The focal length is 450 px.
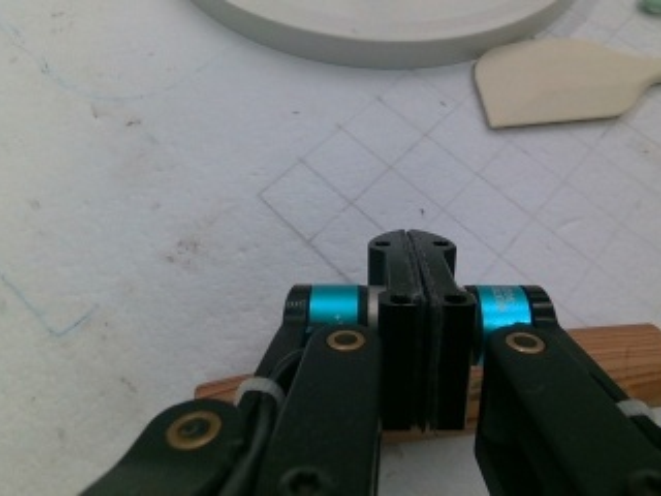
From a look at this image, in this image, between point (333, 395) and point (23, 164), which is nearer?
point (333, 395)

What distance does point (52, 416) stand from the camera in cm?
12.3

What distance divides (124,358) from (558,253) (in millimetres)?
134

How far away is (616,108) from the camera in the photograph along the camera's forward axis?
159 millimetres

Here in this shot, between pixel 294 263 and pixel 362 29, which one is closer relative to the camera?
pixel 294 263

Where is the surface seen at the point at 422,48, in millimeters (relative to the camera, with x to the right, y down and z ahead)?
(34, -74, 165)

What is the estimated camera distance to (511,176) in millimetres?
151

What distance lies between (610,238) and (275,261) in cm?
10.9

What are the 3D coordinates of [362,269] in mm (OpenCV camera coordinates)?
(10, 7, 138)

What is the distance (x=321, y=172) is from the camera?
0.15 metres

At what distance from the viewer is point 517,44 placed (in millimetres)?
171

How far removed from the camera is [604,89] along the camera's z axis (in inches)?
6.36

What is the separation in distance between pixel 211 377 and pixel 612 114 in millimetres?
165

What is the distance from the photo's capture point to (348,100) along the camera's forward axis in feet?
0.54

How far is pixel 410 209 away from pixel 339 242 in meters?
0.03

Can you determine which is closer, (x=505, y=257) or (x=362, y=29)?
(x=505, y=257)

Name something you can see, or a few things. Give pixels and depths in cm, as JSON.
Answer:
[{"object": "wooden handle", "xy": [626, 358], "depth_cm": 9.8}]

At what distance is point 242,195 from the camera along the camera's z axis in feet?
0.49
